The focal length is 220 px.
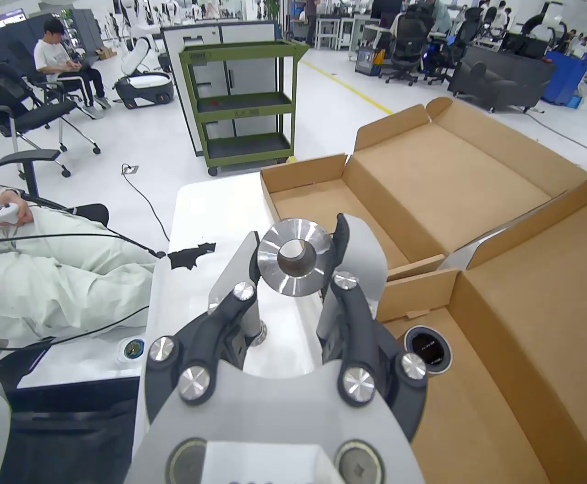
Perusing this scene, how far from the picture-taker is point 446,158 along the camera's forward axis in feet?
1.34

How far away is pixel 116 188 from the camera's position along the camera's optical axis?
1.52 m

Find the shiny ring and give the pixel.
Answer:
[296,286]

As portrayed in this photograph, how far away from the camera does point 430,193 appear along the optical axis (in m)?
0.38

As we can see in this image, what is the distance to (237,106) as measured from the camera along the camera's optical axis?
133.8 cm

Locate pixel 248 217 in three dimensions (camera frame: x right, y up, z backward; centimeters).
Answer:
(-8.4, 3.2, -47.5)

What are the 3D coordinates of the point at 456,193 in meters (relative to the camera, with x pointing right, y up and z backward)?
(0.291, 0.067, -0.360)

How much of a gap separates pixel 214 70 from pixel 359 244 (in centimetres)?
173.9

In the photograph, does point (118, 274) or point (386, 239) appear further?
point (118, 274)

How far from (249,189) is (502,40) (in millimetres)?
3214

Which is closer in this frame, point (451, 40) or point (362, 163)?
point (362, 163)

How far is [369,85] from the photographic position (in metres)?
2.73

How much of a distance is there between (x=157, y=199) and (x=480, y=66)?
3.29 metres

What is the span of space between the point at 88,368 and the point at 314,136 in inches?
75.72

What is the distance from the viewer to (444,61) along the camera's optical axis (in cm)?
257.5

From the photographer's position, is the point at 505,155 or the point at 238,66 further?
the point at 238,66

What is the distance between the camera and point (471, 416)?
22.7 cm

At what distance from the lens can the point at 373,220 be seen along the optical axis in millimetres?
443
